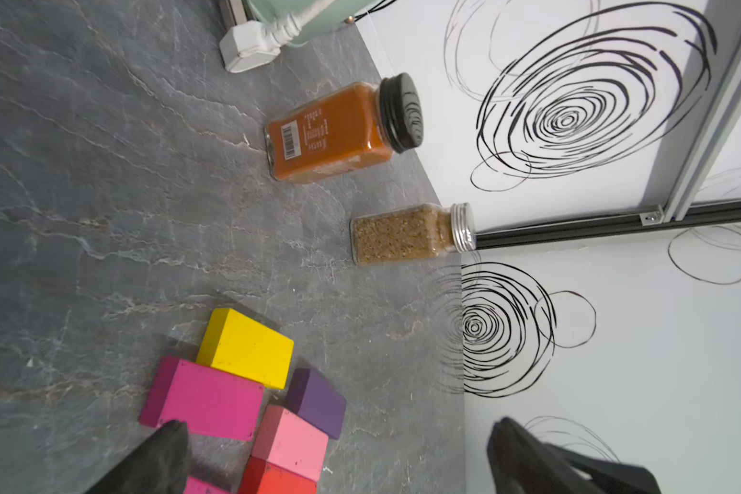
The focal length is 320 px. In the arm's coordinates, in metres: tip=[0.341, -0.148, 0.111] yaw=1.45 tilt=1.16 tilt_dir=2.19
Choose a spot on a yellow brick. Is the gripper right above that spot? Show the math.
Yellow brick: pixel (245, 349)
Going straight down, the gripper lands at: (143, 394)
Error right in the image ≈ 0.051 m
Error up in the image ≈ 0.015 m
Image right, in the arm's axes = (cos(yaw), sin(yaw)) = (cos(1.45), sin(1.45)) = (0.121, 0.993)
Image up, in the arm's axes = (-sin(yaw), cos(yaw)) = (-0.993, 0.121)
Move = error right · image right + error up · image up = 0.051 · (0.121, 0.993) + 0.015 · (-0.993, 0.121) = (-0.009, 0.052) m
New position = tip + move = (0.341, -0.148) + (-0.009, 0.052) = (0.332, -0.096) m
Distance to move = √((-0.009)² + 0.052²) = 0.053 m
Lined up (within 0.02 m)? 0.053 ≥ 0.02, so no
